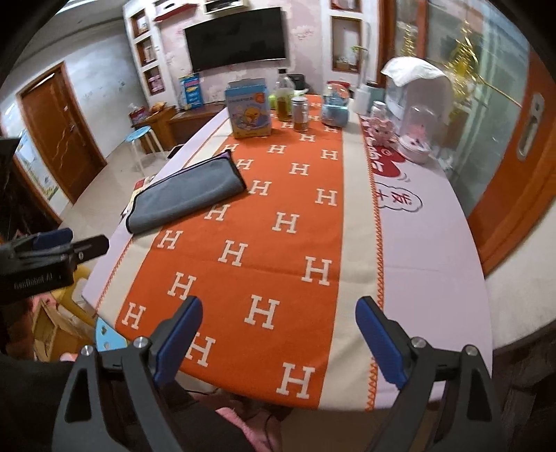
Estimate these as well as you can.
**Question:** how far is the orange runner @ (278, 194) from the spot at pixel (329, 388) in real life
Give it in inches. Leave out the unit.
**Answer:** 14.9

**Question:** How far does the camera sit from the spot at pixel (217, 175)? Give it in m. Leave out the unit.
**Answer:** 0.497

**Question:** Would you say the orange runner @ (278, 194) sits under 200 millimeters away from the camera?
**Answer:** no

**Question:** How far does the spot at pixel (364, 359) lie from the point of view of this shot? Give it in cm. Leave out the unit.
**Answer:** 24.7

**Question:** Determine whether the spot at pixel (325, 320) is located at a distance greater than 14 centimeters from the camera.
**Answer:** yes

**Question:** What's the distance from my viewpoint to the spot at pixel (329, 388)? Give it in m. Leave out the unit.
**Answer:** 0.228

